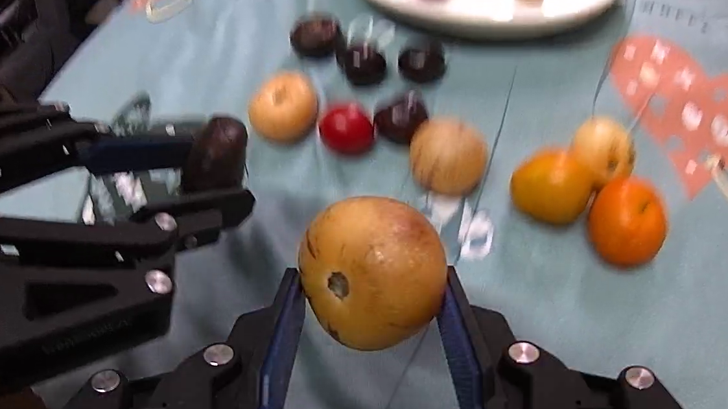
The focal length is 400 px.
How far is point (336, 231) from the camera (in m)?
0.106
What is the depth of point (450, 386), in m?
0.164
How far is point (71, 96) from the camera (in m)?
0.353
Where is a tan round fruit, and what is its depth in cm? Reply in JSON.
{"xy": [371, 273], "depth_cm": 9.8}
